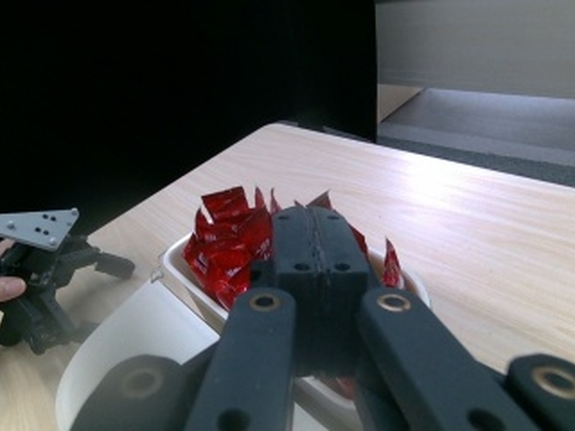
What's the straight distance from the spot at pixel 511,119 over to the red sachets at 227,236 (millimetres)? 1994
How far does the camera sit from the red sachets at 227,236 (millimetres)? 217
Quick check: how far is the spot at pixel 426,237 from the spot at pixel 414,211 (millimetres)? 46
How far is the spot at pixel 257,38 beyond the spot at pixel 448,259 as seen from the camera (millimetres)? 1149
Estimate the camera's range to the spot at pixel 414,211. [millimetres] 439
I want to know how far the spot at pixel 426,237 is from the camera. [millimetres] 402
